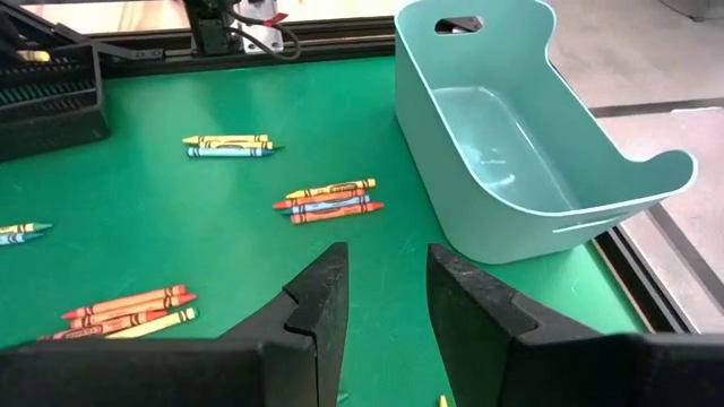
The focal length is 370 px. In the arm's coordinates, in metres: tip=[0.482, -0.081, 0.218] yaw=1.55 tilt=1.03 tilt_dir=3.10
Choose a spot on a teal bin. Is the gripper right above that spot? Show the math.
Teal bin: at (510, 135)
Spot straight below the gripper: (359, 400)
Offset right in the image: about 0.181 m
Offset up in the image: about 0.287 m
Image right, in the arm's axes = (cos(yaw), sin(yaw)) = (cos(1.55), sin(1.55)) = (0.021, 1.000)
Image up, in the arm's axes = (-sin(yaw), cos(yaw)) = (-1.000, 0.021)
Move = offset right * image right + offset up * image up = 0.181 * (0.021, 1.000) + 0.287 * (-1.000, 0.021) = (-0.283, 0.187) m
Goal = tip + move = (0.482, -0.081) + (-0.283, 0.187) = (0.199, 0.106) m
Distance to move = sqrt((-0.283)^2 + 0.187^2) = 0.339 m
Lined up (within 0.02 m)? 0.339 >= 0.02, so no
